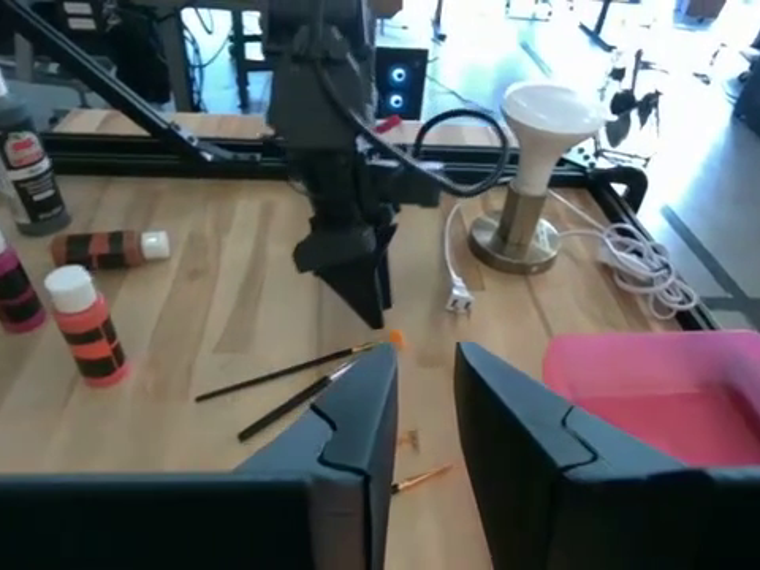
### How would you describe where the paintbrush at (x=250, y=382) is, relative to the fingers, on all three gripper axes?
12.0 cm left, then 16.6 cm down, then 26.1 cm forward

